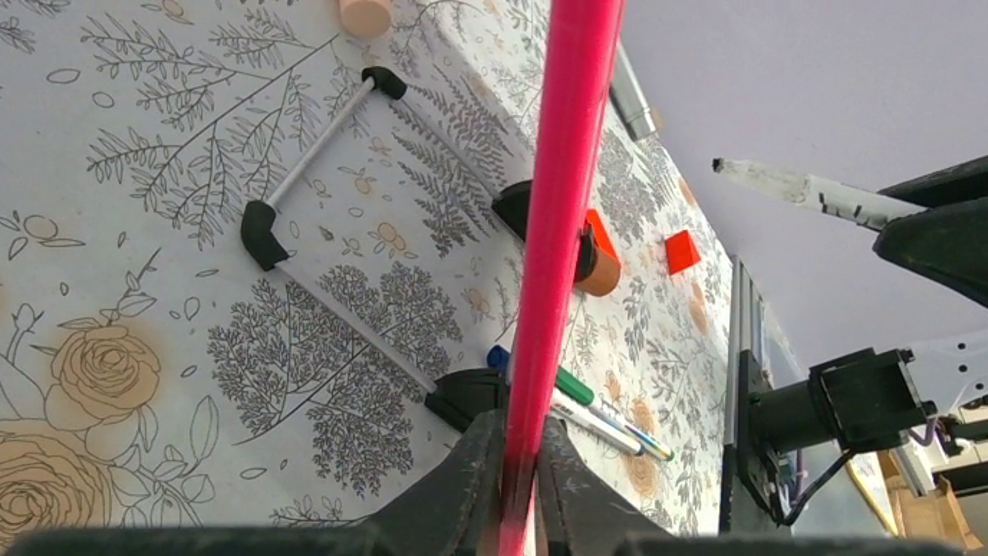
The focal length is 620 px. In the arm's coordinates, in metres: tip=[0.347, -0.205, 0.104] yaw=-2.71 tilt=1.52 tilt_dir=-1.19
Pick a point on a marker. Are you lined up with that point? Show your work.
Marker: at (814, 193)
Where the gripper would land if it went straight down: (297, 520)
Error right in the image ≈ 0.055 m
Error up in the image ≈ 0.078 m
Image right, in the arm's axes = (cos(yaw), sin(yaw)) = (cos(-2.71), sin(-2.71)) = (-0.908, -0.418)
Image up, in the arm's axes = (-sin(yaw), cos(yaw)) = (0.418, -0.908)
Move = error right * image right + error up * image up = 0.055 * (-0.908, -0.418) + 0.078 * (0.418, -0.908) = (-0.017, -0.094) m
New position = tip + move = (0.347, -0.205) + (-0.017, -0.094) = (0.330, -0.299) m
Length of the move = sqrt((-0.017)^2 + (-0.094)^2) = 0.096 m
Lined up (within 0.02 m)? 0.096 >= 0.02, so no
